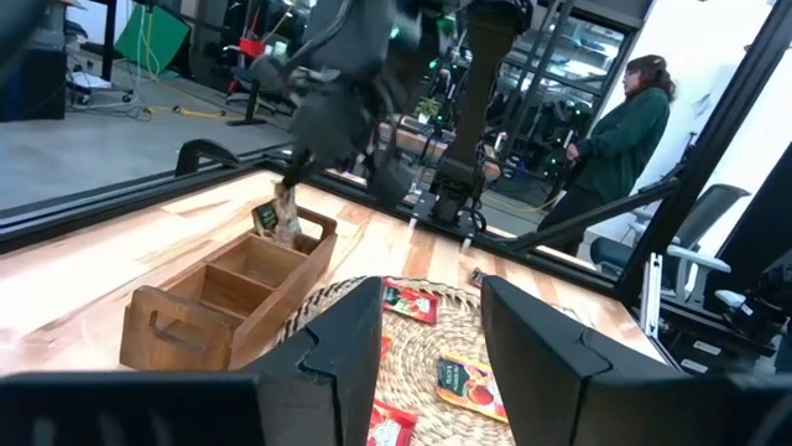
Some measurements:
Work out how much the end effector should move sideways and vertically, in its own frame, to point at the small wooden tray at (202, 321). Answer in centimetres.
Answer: 13.6 cm left, then 8.8 cm down
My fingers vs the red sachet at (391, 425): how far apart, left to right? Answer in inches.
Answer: 0.6 in left
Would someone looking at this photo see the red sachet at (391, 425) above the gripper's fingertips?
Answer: no
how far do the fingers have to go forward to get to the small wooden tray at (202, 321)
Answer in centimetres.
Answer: 12.3 cm
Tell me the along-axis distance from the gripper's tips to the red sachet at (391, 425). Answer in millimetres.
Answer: 135 mm
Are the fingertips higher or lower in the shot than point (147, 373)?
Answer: higher
